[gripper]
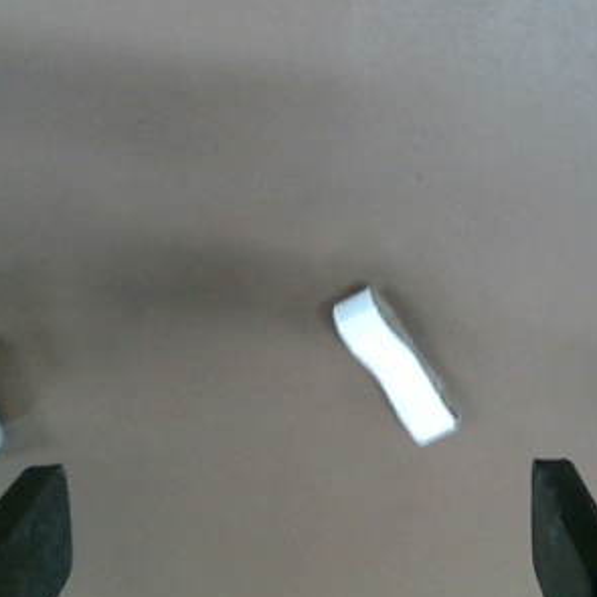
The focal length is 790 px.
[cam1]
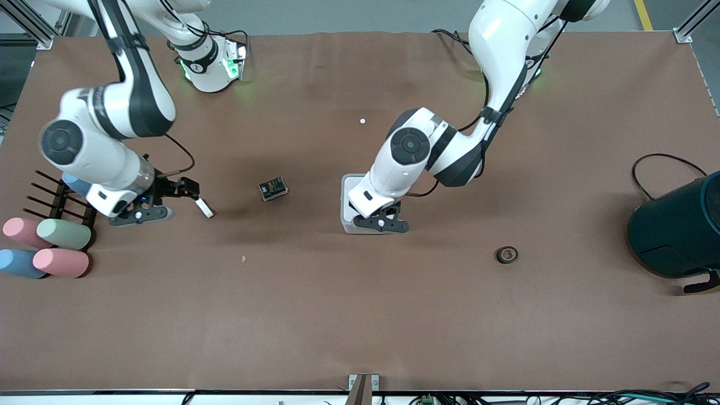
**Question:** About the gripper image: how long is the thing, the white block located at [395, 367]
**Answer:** I'd put the white block located at [395, 367] at 76 mm.

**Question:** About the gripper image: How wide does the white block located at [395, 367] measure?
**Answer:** It measures about 23 mm.

